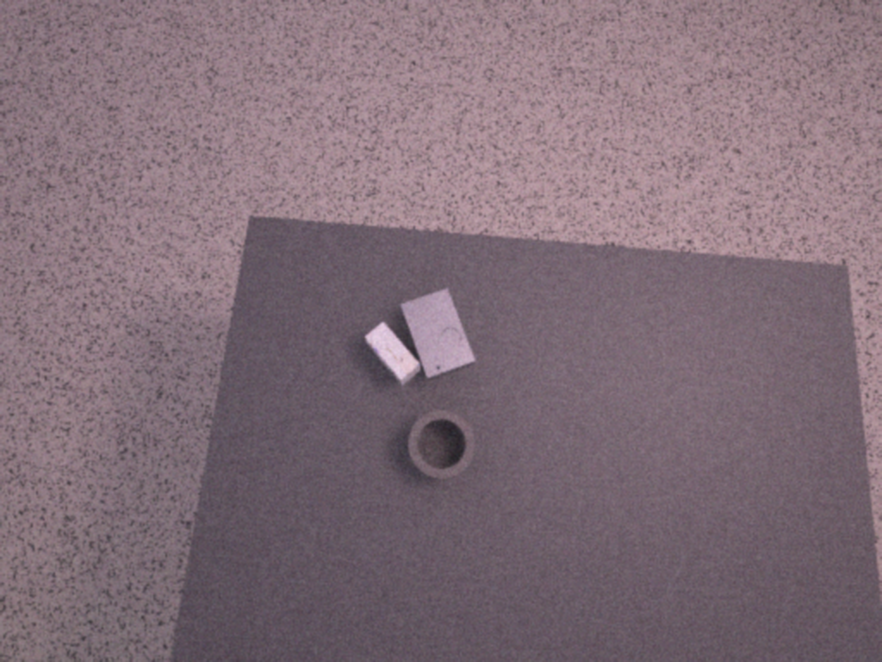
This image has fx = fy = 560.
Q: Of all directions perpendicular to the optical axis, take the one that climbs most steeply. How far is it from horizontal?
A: around 14 degrees
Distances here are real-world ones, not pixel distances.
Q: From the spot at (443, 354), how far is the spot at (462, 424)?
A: around 0.121 meters
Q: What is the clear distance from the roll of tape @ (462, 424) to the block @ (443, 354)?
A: around 0.056 meters
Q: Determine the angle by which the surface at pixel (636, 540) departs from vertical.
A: around 90 degrees
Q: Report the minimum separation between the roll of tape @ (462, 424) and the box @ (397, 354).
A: around 0.066 meters
